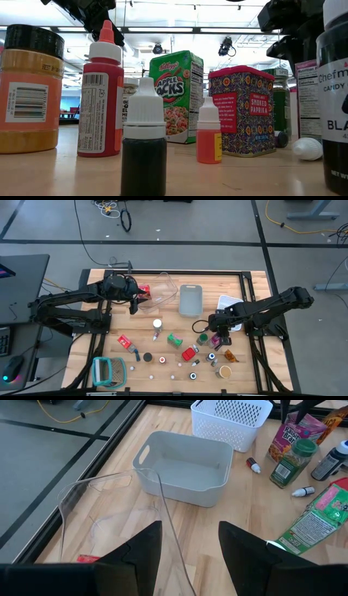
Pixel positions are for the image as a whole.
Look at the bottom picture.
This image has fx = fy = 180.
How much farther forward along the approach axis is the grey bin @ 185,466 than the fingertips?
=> 0.364 meters
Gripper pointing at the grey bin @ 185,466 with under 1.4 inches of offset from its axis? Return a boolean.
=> true
